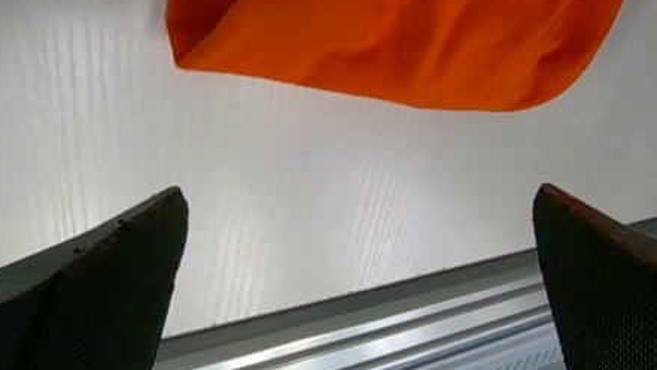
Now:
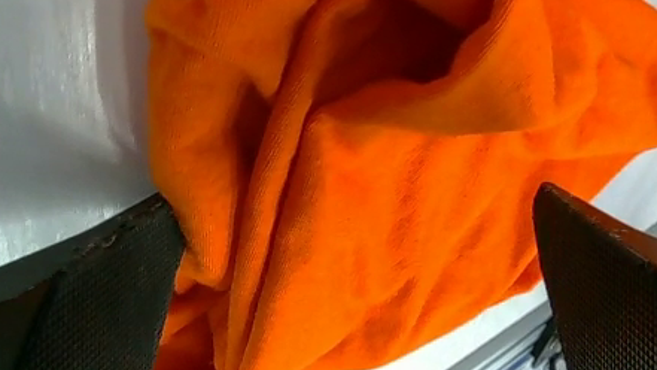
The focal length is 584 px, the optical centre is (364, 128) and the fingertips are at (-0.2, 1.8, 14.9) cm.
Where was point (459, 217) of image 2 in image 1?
out of view
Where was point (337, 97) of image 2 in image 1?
out of view
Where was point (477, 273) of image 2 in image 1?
out of view
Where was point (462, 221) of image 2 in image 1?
out of view
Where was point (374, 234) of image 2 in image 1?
out of view
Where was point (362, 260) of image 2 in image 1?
out of view
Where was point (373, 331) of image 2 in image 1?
[403, 40]
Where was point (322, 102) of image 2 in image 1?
out of view
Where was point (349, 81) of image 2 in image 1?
out of view
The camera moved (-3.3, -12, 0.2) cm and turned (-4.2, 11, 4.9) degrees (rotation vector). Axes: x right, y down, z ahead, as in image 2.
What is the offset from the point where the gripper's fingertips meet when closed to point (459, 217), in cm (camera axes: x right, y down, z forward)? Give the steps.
Same point in image 1: out of view, so can't triangulate
Depth ≈ 19.5 cm
Right of the camera = (x − centre x) × depth ÷ focal length = (459 − 364) × 19.5 ÷ 584 = 3.2 cm
Down from the camera = (y − centre y) × depth ÷ focal length = (217 − 128) × 19.5 ÷ 584 = 3.0 cm
Offset = (right, down, depth) − fingertips = (3.2, 3.0, 19.5) − (-0.2, 1.8, 14.9) = (3.4, 1.2, 4.6) cm
If I closed now, would that point be between the fingertips? no
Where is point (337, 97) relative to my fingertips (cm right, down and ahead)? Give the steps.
Same point in image 1: out of view, so can't triangulate
Depth ≈ 13.2 cm
Right of the camera = (x − centre x) × depth ÷ focal length = (337 − 364) × 13.2 ÷ 584 = -0.6 cm
Down from the camera = (y − centre y) × depth ÷ focal length = (97 − 128) × 13.2 ÷ 584 = -0.7 cm
Offset = (right, down, depth) − fingertips = (-0.6, -0.7, 13.2) − (-0.2, 1.8, 14.9) = (-0.4, -2.5, -1.7) cm
If I closed now, would that point be between the fingertips? no
